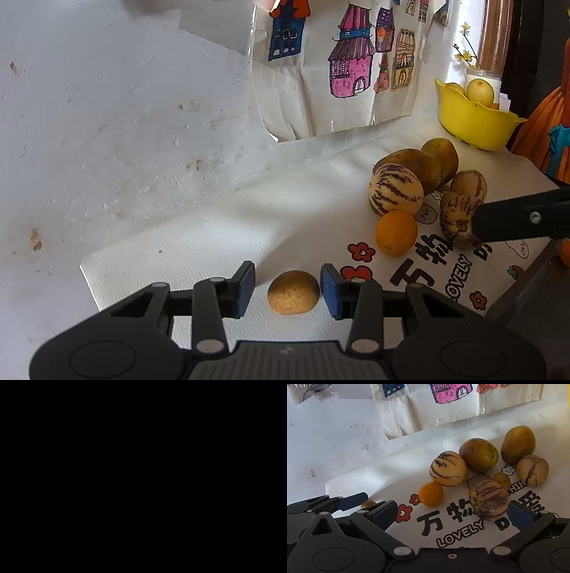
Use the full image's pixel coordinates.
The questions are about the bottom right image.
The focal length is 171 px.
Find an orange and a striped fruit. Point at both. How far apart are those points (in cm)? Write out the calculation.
Orange: pixel (430, 494), depth ≈ 22.5 cm
Striped fruit: pixel (489, 500), depth ≈ 18.5 cm
Offset in the image plane ≈ 7.0 cm
Depth offset = 22.5 - 18.5 = 4.0 cm
Distance = sqrt(offset in the image plane^2 + depth offset^2) = sqrt(7.0^2 + 4.0^2) = 8.1 cm
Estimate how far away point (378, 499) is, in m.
0.256
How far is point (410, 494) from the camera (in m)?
0.259
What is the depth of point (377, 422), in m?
0.281
